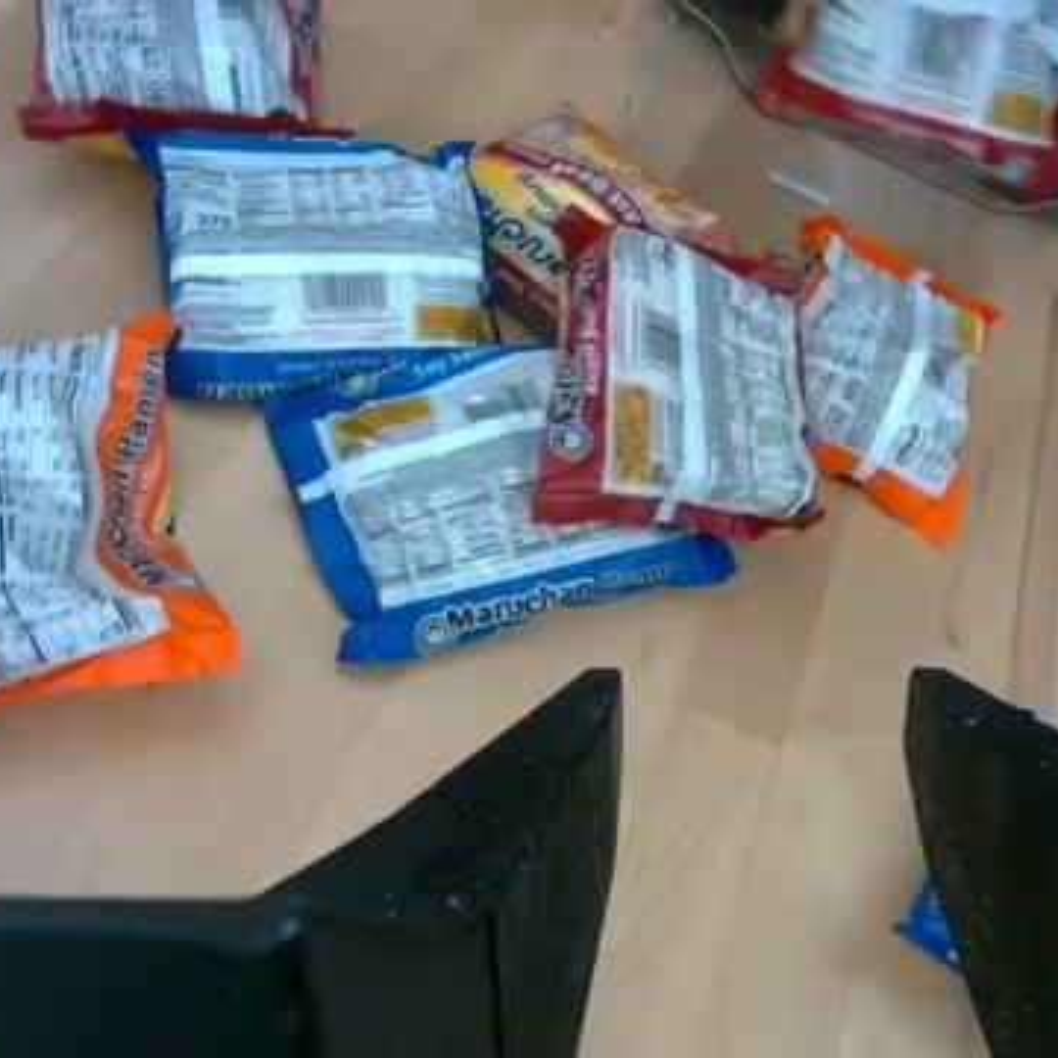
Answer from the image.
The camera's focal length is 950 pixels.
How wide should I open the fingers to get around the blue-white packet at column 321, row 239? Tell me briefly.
Approximately 0.121 m.
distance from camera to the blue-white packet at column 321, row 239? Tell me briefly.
Roughly 0.365 m from the viewpoint.
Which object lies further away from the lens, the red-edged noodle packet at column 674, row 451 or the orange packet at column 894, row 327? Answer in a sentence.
The orange packet sits farther back.
